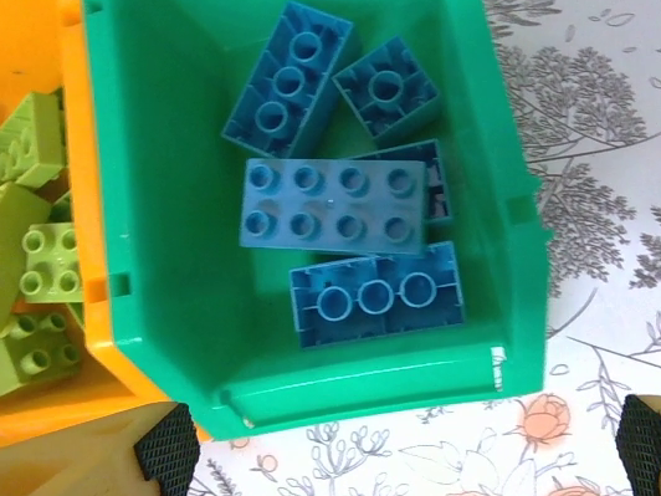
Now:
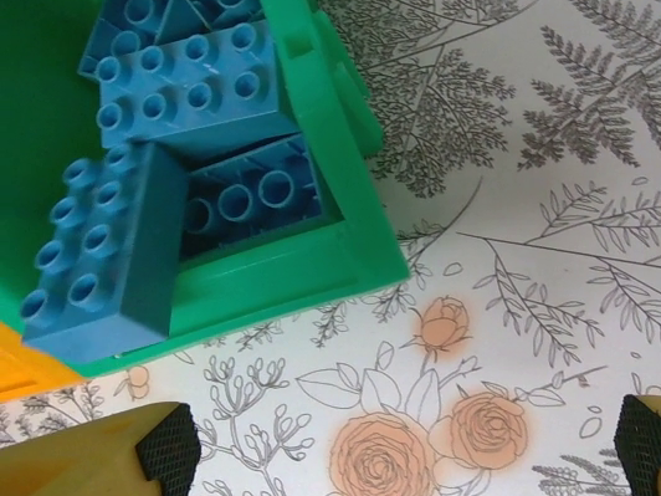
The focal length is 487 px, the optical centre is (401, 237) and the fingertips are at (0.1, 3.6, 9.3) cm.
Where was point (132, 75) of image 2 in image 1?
[281, 184]
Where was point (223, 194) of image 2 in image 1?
[363, 287]
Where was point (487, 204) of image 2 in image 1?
[598, 314]
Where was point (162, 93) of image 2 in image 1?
[310, 213]
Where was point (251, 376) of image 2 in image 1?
[354, 441]
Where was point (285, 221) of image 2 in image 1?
[423, 319]
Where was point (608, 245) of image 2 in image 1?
out of view
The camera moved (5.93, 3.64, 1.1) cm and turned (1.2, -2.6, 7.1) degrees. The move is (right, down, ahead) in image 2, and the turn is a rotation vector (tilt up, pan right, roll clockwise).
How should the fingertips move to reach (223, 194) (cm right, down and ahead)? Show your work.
In image 1: (363, 287)
Lens distortion: small
Without the rotation = (363, 287) rotated by (-1.2, 2.6, -7.1) degrees = (392, 300)
Shift in x = 392 - 223 = 169 px
Pixels from centre = 392 - 401 = -9 px
Depth = (focal length · move right - pixels from centre · move ahead) / shift = (487 · 5.93 - (-9) · 1.1) / 169 = (2887.91 - (-9.9)) / 169 = 2897.81 / 169 = 17.1 cm
Right of the camera = (x - centre x) · depth / focal length = (223 - 401) · 17.1 / 487 = -6.3 cm
Down from the camera = (y - centre y) · depth / focal length = (194 - 237) · 17.1 / 487 = -1.5 cm
Offset = (right, down, depth) - fingertips = (-6.3, -1.5, 17.1) - (0.1, 3.6, 9.3) = (-6.4, -5.1, 7.8) cm
Would the fingertips close on that exact spot? no
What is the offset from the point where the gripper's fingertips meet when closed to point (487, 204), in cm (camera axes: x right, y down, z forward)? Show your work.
In image 1: (598, 314)
Lens distortion: small
Without the rotation = (598, 314) rotated by (-1.2, 2.6, -7.1) degrees = (634, 299)
Shift in x = 634 - 487 = 147 px
Pixels from centre = 634 - 401 = 233 px
Depth = (focal length · move right - pixels from centre · move ahead) / shift = (487 · 5.93 - 233 · 1.1) / 147 = (2887.91 - 256.3) / 147 = 2631.61 / 147 = 17.9 cm
Right of the camera = (x - centre x) · depth / focal length = (487 - 401) · 17.9 / 487 = 3.2 cm
Down from the camera = (y - centre y) · depth / focal length = (204 - 237) · 17.9 / 487 = -1.2 cm
Offset = (right, down, depth) - fingertips = (3.2, -1.2, 17.9) - (0.1, 3.6, 9.3) = (3.1, -4.8, 8.6) cm
Would the fingertips close on that exact spot? no
